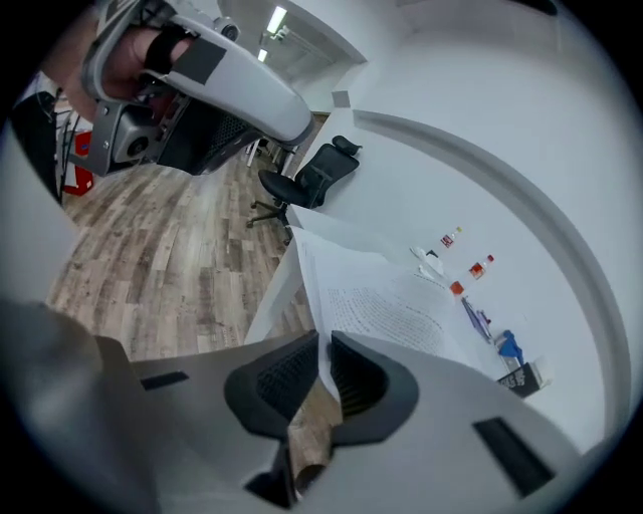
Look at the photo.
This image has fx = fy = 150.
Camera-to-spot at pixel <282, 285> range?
1.1 ft.

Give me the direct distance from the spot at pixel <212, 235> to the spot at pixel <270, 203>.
3.3 ft.

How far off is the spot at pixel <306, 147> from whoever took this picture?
7.9 ft.

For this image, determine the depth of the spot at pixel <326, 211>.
5.9 ft.

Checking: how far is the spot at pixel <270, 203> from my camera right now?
6.2 ft.

